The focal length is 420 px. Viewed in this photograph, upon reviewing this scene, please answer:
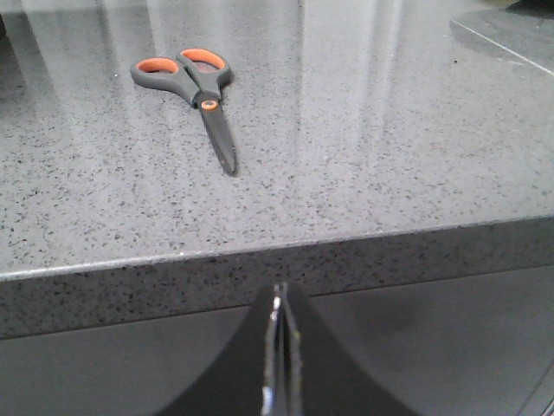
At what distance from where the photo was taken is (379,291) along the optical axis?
0.224 meters

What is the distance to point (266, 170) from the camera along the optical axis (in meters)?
0.248

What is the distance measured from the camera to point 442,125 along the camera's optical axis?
29.2 centimetres

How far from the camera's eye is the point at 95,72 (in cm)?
36.8

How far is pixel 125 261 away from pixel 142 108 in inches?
6.19

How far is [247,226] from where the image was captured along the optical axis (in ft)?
0.682

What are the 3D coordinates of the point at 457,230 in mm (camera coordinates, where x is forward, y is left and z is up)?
(211, -88, -16)

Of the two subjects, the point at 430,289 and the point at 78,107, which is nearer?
the point at 430,289

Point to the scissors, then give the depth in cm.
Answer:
[195, 82], 33.6 cm

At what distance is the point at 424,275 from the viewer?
0.732 feet

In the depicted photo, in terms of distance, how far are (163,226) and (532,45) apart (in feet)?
1.378

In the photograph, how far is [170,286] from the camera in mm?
198

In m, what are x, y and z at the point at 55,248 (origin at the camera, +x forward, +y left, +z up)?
(0.195, 0.102, -0.022)

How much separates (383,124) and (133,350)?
20.9 centimetres

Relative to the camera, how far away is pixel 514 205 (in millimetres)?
222

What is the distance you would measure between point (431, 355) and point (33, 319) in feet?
0.718

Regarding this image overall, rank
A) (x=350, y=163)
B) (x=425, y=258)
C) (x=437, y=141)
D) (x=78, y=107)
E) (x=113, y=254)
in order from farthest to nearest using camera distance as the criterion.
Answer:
(x=78, y=107) → (x=437, y=141) → (x=350, y=163) → (x=425, y=258) → (x=113, y=254)

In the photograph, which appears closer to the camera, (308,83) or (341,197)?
(341,197)
